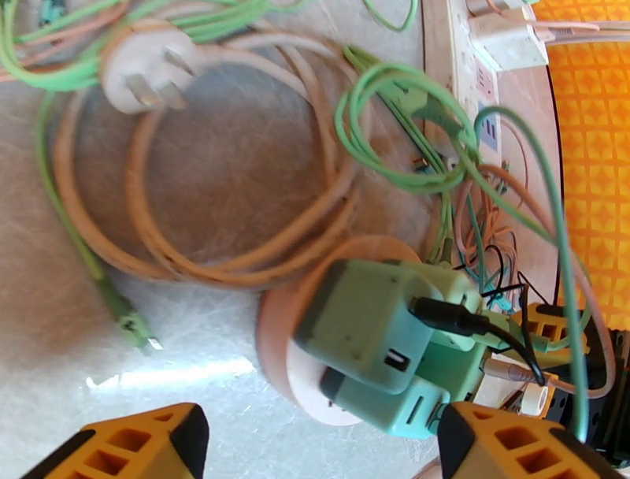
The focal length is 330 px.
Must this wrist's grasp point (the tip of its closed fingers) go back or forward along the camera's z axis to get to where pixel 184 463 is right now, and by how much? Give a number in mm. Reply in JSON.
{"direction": "back", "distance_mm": 21}

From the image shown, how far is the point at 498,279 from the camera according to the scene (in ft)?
0.995

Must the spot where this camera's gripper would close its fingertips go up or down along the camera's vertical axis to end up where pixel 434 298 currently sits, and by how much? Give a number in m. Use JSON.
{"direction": "up", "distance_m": 0.033}

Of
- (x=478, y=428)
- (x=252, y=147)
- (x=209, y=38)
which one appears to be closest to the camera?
(x=478, y=428)

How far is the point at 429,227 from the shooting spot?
0.227m

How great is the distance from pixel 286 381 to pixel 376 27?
21.8 centimetres

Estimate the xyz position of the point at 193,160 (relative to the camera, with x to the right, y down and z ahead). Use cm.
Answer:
(-5.2, -3.9, 12.8)

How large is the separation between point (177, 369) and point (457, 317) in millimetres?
116

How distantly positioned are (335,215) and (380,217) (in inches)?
1.49

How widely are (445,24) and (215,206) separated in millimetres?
216

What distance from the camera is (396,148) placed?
20.0 centimetres

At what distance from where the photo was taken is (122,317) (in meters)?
0.110

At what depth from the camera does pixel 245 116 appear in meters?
0.139

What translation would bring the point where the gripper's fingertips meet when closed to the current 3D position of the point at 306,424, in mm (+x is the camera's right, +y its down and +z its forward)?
(-9, 53, 87)

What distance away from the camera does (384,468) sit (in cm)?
23.3

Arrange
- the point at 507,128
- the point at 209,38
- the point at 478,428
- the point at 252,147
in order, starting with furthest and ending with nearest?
the point at 507,128 > the point at 252,147 > the point at 209,38 > the point at 478,428

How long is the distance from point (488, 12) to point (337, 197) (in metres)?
0.230

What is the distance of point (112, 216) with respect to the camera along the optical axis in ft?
0.362

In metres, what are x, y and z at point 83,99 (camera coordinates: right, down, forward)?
(-0.094, -0.062, 0.095)

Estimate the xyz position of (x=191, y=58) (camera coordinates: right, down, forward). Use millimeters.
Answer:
(-44, -68, 94)

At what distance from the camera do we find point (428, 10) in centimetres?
20.2

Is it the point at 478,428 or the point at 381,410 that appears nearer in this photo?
the point at 478,428

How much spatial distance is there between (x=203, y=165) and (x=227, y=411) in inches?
4.60

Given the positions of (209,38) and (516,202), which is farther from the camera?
(516,202)

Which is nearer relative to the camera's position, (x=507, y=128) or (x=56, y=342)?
(x=56, y=342)

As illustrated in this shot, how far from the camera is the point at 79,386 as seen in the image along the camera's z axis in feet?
0.338

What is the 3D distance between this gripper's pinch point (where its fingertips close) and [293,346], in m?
0.044
